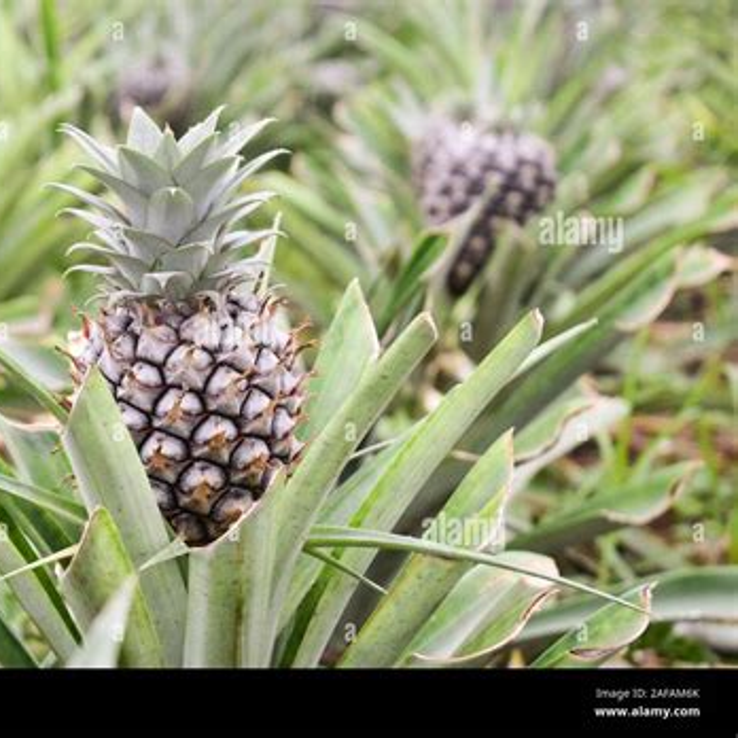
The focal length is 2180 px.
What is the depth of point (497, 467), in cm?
129.9
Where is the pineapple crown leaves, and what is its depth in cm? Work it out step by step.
Pixel: (170, 208)
Edge pixels: (71, 253), (285, 151)
Apparent size = sqrt((285 - 71)^2 + (253 - 151)^2) = 237 px
Real size: about 12.9 cm
Distance from the camera = focal length * real size / apparent size = 2180 * 12.9 / 237 = 118.7 cm
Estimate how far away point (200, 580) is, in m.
1.161
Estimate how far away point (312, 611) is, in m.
1.284
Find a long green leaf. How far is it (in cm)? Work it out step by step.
Pixel: (418, 473)
Edge pixels: (295, 660), (533, 312)
Apparent size = sqrt((533 - 295)^2 + (660 - 312)^2) = 422 px
Real size: about 23.4 cm
Distance from the camera = focal length * real size / apparent size = 2180 * 23.4 / 422 = 120.9 cm
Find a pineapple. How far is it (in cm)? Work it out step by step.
Pixel: (191, 321)
Edge pixels: (141, 109), (225, 529)
Apparent size = sqrt((225 - 141)^2 + (529 - 109)^2) = 428 px
Real size: about 23.6 cm
Distance from the camera = focal length * real size / apparent size = 2180 * 23.6 / 428 = 120.2 cm
